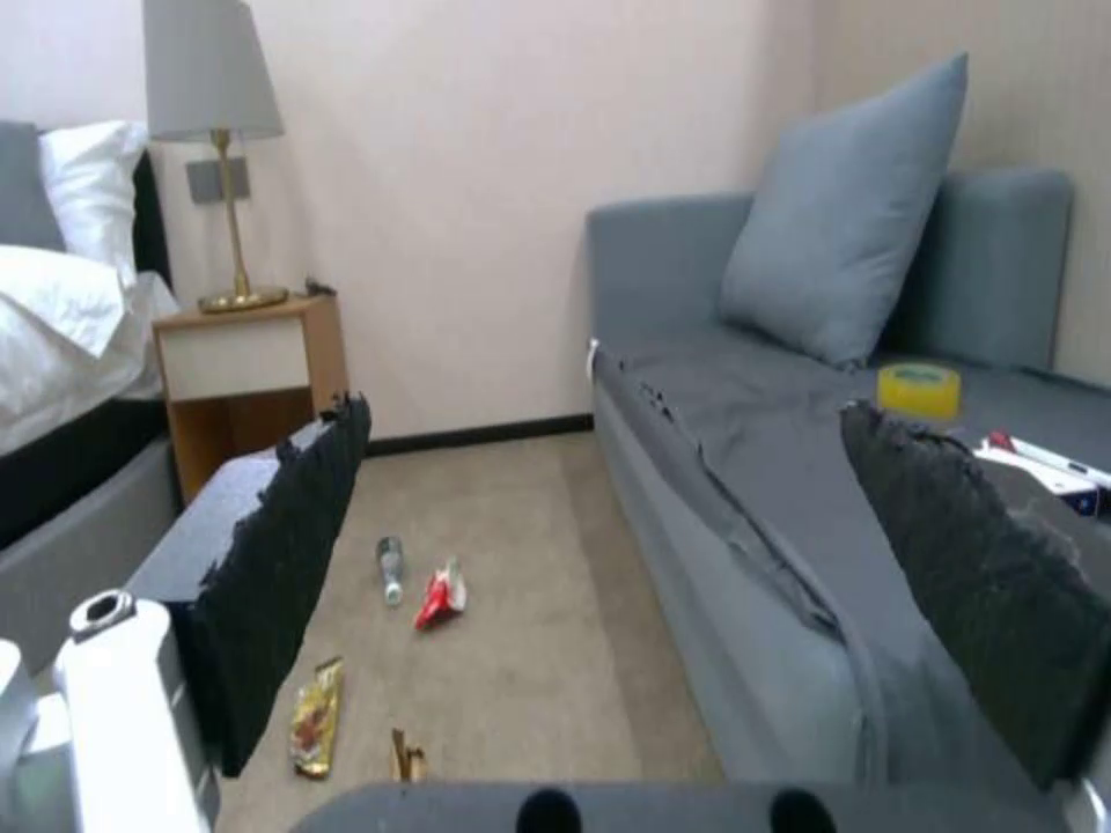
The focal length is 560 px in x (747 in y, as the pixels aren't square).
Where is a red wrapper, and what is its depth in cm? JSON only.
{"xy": [446, 597], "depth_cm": 112.9}
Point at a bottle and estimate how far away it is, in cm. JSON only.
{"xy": [391, 559], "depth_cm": 125.7}
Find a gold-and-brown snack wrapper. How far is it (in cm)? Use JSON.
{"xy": [314, 724], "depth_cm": 90.4}
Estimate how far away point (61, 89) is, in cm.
163.5
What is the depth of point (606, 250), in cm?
175.7
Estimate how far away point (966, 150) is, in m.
1.284
